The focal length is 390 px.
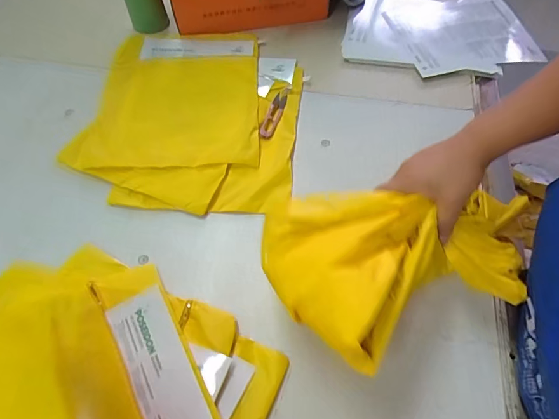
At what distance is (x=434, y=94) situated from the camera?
695 mm

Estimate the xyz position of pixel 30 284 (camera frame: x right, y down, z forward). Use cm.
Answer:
(-30.0, 9.0, 48.9)

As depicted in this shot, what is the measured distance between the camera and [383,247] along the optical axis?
38.4 centimetres

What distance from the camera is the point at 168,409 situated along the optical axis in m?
0.42

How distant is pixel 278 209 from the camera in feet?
1.40

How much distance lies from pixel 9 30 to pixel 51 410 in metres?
0.87

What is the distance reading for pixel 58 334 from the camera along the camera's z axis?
0.45 metres

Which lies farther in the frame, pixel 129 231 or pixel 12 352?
pixel 129 231

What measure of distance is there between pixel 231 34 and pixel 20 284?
54.9 cm

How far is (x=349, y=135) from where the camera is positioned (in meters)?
0.64

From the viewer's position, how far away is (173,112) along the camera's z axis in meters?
0.65

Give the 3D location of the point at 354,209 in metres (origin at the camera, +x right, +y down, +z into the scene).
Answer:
(0.081, 0.000, 0.407)

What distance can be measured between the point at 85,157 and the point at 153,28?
0.33 m

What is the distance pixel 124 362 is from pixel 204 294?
12.0cm

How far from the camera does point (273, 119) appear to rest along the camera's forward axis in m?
0.65

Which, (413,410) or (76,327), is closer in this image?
(413,410)

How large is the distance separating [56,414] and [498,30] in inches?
39.67

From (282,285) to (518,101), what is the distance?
0.972 ft

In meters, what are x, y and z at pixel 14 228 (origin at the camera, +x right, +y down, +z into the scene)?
(-0.368, 0.026, 0.566)

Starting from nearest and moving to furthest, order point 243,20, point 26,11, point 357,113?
point 357,113 < point 243,20 < point 26,11

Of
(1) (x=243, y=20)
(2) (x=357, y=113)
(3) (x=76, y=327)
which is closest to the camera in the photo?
(3) (x=76, y=327)

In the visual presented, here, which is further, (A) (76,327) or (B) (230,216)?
(B) (230,216)

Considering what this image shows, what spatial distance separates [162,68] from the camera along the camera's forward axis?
0.70 meters
